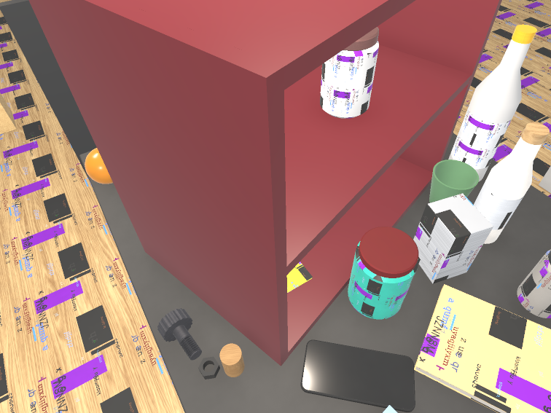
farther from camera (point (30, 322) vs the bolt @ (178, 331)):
point (30, 322)
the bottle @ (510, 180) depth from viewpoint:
608 millimeters
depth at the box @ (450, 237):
581 millimeters
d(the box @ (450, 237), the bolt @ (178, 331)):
418 millimeters
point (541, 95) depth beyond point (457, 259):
1667 millimeters
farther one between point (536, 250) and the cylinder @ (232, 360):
point (536, 250)
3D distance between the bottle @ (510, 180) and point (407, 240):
198 millimeters
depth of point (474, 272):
676 millimeters
